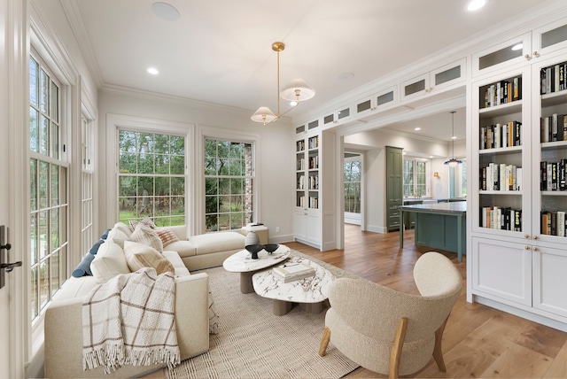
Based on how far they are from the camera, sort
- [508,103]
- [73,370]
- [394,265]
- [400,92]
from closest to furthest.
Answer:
[73,370] → [508,103] → [400,92] → [394,265]

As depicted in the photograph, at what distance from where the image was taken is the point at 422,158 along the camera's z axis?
345 inches

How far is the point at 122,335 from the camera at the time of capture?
1569 mm

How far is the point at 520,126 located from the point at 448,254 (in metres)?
3.07

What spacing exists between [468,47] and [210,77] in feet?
10.5

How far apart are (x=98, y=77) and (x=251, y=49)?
2368 mm

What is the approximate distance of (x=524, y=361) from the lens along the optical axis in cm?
177

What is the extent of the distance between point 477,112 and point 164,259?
352cm

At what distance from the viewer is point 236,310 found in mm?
2518

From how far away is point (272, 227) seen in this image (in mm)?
5387

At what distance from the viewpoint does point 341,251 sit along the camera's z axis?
4797 millimetres

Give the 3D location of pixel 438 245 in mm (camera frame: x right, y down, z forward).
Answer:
(3051, 1104, 4773)

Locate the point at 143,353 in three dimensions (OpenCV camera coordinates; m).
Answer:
(-0.92, 1.07, 1.59)

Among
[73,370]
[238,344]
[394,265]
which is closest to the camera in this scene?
[73,370]

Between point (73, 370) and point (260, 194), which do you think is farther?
point (260, 194)

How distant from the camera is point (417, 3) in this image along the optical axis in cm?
212

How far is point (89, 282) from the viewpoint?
6.13 feet

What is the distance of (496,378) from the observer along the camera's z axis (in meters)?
1.61

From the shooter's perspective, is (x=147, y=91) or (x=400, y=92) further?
(x=147, y=91)

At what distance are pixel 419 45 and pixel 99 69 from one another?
4.06 meters

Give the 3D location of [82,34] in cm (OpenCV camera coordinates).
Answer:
(-204, -158, 247)

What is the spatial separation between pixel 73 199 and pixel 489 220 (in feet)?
13.8
